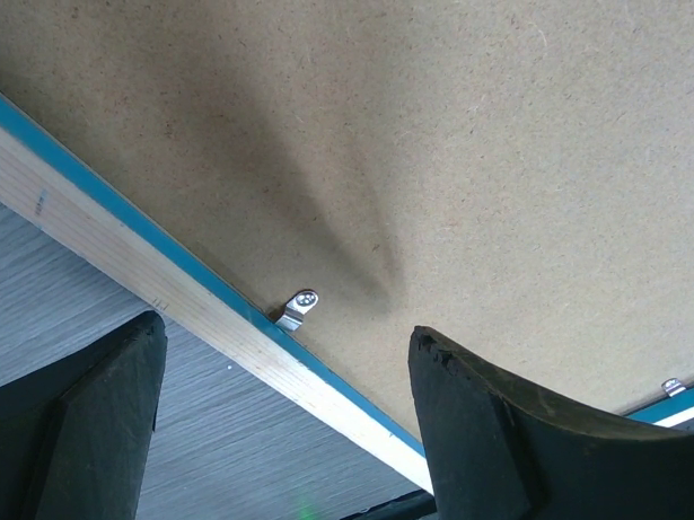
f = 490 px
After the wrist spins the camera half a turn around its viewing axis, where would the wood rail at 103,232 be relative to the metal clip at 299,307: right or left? right
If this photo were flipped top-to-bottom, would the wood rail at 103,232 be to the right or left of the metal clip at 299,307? left
